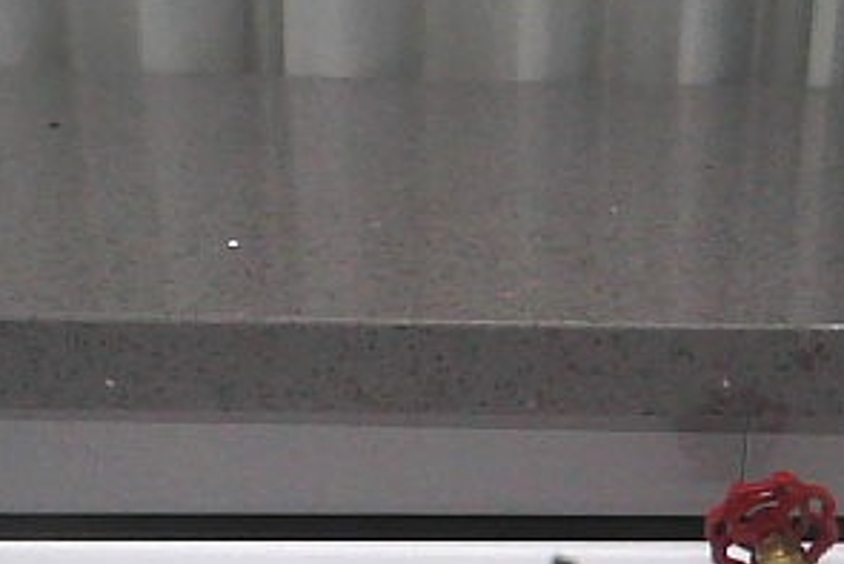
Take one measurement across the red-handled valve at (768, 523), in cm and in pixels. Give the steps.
True size ≈ 4.9 cm
Edge pixels: (707, 536), (833, 511)
Size in pixels = √((833 − 707)² + (536 − 511)²) = 128 px
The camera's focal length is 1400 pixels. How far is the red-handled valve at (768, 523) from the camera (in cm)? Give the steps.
Distance = focal length × true size ÷ size in pixels = 1400 × 4.9 ÷ 128 = 53.6 cm
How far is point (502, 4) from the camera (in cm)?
111.6
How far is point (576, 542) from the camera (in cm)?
58.1
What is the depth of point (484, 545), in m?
0.577
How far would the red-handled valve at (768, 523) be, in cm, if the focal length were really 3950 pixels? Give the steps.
Distance = focal length × true size ÷ size in pixels = 3950 × 4.9 ÷ 128 = 151.2 cm
